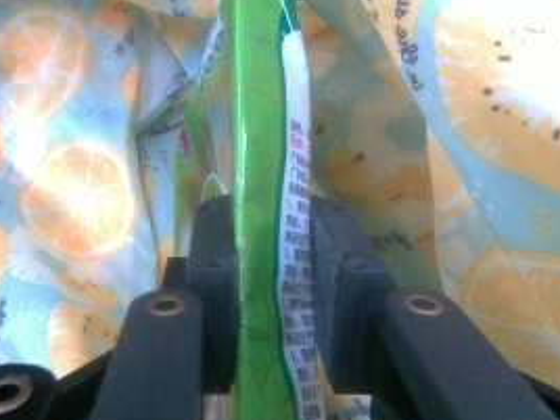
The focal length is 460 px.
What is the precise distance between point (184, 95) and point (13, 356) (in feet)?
0.382

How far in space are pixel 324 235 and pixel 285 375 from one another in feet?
0.083

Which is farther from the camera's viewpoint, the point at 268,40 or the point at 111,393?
the point at 268,40

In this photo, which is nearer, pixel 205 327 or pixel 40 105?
pixel 205 327

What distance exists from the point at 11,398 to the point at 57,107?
14.6 centimetres

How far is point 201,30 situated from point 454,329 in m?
0.148

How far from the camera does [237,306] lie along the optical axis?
7.5 cm

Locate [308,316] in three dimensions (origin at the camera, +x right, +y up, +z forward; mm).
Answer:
(5, -19, 83)

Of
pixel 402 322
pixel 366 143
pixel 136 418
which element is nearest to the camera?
pixel 136 418

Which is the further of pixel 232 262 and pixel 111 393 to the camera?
pixel 232 262

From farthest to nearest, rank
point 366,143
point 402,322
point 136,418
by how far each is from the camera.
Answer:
point 366,143 → point 402,322 → point 136,418

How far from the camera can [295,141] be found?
0.083 m

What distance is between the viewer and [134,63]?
6.91 inches

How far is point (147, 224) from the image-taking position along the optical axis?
0.560ft

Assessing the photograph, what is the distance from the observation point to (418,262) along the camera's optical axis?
0.155 metres

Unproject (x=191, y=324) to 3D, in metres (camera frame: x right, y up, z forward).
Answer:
(-0.012, -0.016, 0.063)

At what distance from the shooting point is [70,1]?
0.171 metres

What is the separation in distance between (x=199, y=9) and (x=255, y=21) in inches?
3.74

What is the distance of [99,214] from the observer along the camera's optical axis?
0.166 meters

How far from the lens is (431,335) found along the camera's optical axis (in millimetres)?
65

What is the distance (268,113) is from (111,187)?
0.357ft

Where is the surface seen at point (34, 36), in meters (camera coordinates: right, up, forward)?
(-0.099, 0.070, 0.172)

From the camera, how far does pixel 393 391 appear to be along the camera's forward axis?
6.9 cm
